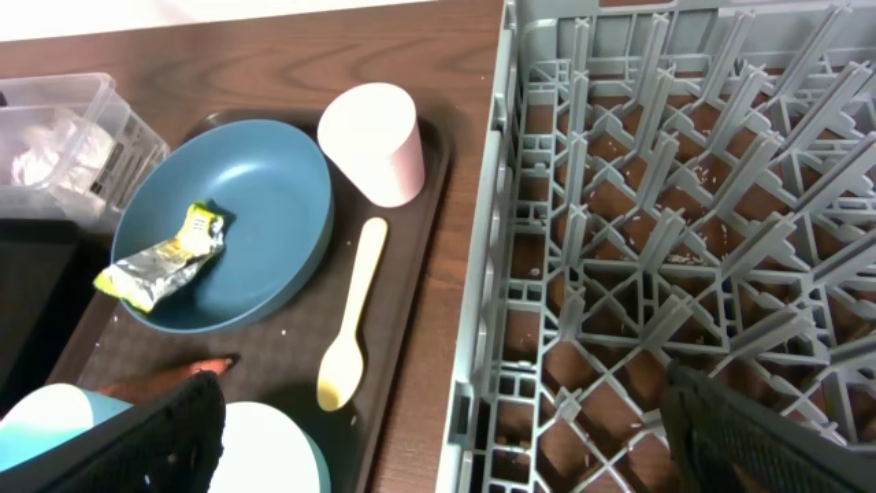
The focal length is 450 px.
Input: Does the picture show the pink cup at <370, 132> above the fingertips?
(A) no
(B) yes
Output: B
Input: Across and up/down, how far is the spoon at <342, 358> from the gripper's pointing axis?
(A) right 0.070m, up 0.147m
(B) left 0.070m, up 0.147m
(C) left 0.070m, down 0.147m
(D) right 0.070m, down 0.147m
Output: C
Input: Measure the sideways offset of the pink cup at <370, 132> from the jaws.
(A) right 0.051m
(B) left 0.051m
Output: B
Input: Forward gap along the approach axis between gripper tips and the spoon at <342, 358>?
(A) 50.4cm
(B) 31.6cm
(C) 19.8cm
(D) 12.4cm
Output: C
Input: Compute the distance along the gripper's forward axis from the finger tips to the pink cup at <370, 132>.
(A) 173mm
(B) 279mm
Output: B
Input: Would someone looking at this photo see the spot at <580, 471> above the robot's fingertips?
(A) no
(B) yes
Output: A
